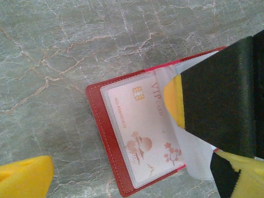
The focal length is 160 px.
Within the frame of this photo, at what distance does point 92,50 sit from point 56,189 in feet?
0.41

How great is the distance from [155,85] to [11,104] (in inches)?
4.87

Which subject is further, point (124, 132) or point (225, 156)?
point (124, 132)

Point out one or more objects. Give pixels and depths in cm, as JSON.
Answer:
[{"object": "credit cards", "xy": [142, 132], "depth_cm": 14.7}]

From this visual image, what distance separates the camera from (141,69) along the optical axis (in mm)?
154

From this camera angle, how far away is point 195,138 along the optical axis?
14.2 centimetres

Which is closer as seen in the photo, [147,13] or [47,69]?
[47,69]

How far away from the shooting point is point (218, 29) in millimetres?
183

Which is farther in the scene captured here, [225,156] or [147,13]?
[147,13]

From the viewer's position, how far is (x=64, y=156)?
0.14 metres

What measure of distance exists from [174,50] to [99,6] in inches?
3.37

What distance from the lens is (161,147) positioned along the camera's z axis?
151 mm

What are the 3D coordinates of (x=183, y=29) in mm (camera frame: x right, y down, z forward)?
(57, -75, 172)

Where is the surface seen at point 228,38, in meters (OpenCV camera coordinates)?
(0.114, -0.070, 0.186)

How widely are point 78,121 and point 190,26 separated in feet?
0.50

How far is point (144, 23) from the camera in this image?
162 mm

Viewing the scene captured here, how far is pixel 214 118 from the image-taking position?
0.09 meters

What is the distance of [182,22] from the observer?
0.17m
